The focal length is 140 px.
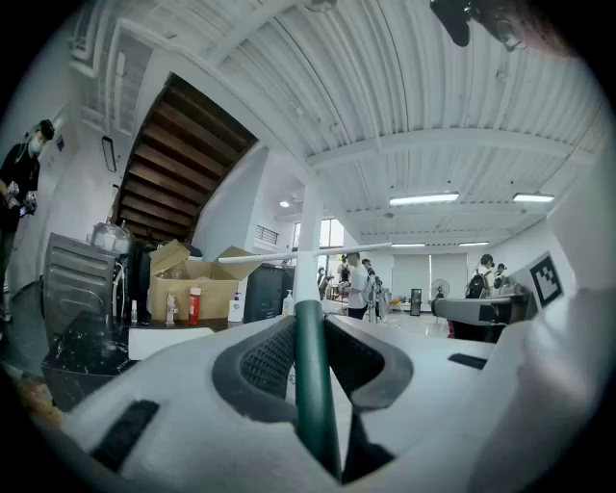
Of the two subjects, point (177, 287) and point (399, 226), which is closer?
point (177, 287)

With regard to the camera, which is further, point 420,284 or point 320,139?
point 420,284

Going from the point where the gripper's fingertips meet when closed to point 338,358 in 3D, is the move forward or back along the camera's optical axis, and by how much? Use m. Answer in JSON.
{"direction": "back", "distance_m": 0.029}

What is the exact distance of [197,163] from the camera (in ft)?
4.661

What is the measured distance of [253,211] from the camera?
1.401 m

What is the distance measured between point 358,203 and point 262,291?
2.727 m

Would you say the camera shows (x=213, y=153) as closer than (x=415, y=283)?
Yes

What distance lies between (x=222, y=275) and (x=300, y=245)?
1145 mm

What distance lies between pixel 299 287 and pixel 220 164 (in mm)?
2266

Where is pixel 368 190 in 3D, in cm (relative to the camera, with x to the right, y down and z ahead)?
(117.7, -107.3, 260.7)

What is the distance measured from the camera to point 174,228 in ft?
6.648

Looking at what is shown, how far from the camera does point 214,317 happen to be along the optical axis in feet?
2.698

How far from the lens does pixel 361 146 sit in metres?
1.569

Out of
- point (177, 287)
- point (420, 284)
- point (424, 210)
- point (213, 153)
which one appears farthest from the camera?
point (420, 284)

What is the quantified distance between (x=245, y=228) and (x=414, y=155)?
2397 millimetres

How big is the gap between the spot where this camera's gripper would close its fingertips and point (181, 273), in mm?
1243

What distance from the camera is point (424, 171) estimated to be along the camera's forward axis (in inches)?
70.80

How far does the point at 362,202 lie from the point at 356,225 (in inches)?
58.44

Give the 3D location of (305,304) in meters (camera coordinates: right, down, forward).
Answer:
(-0.001, 0.045, 0.105)

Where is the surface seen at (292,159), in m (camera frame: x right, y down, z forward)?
(-0.202, -1.126, 1.736)

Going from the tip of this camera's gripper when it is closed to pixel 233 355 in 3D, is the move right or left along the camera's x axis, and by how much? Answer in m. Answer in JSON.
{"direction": "left", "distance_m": 0.041}

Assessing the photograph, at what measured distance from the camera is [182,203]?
1.801 meters

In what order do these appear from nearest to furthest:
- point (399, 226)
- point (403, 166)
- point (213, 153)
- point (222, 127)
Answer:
point (222, 127), point (213, 153), point (403, 166), point (399, 226)

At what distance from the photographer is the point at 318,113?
4.219 ft

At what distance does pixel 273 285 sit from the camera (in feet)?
5.706

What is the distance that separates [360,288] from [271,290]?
119.2 cm

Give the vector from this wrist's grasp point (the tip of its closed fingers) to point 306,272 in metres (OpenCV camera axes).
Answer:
(-0.009, -0.029, 0.019)
